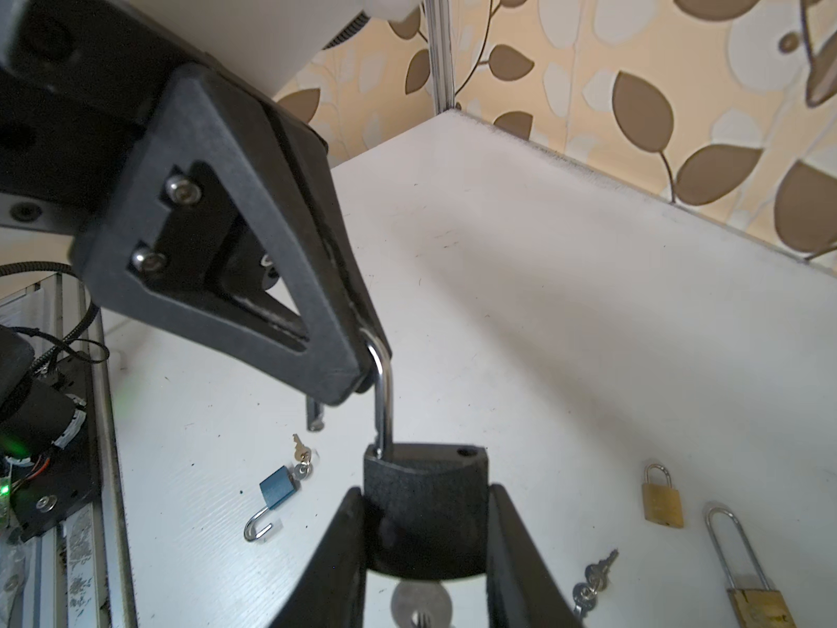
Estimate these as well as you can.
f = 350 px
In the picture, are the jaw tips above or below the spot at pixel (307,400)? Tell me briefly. The jaw tips appear below the spot at pixel (307,400) in the picture.
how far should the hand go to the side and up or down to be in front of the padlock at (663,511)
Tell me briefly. Approximately 181 millimetres to the right and 164 millimetres down.
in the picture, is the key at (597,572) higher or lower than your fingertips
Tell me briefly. The key at (597,572) is lower in the picture.
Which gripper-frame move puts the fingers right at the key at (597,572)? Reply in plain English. 126 millimetres to the right, 190 millimetres down and 84 millimetres forward to reach the key at (597,572).
